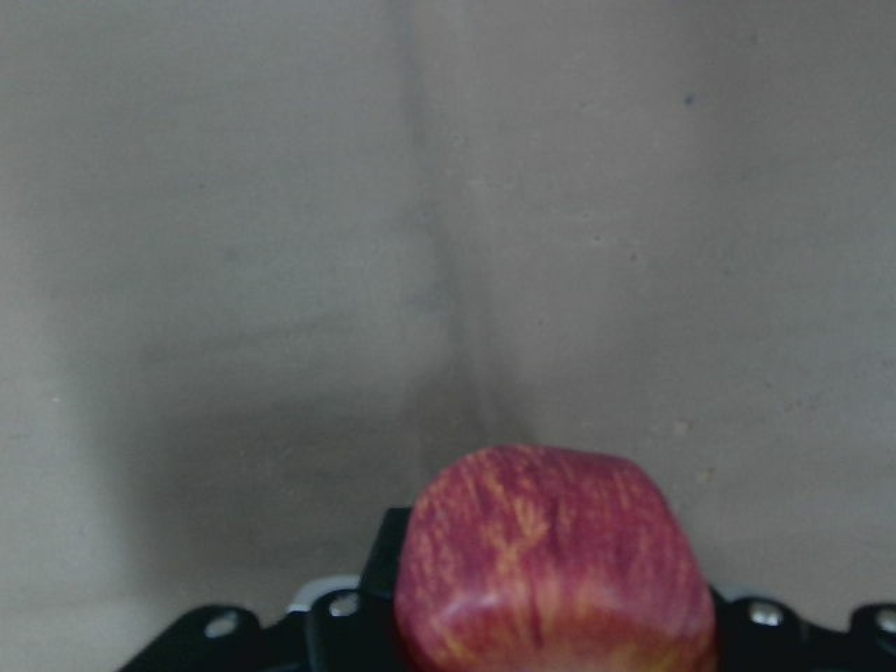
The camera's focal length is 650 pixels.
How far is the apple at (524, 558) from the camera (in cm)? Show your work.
Real size: about 5.0 cm
Edges: (401, 558), (693, 558)
Size in the image = 693 - 401 = 292 px
Distance = focal length * real size / size in the image = 650 * 5.0 / 292 = 11.1 cm
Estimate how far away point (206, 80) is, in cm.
14.3
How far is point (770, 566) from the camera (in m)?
0.16
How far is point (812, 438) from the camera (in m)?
0.15
